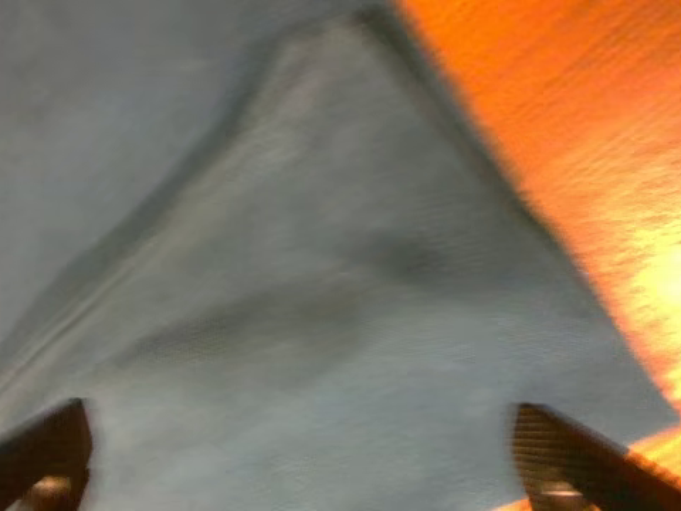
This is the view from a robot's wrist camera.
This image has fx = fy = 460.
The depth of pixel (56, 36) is 5.7 in.
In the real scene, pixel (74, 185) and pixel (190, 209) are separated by 1.7 in, point to point.
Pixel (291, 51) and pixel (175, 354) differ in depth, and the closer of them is pixel (291, 51).
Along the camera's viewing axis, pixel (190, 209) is 6.0 in out.
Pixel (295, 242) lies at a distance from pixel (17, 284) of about 4.3 in.
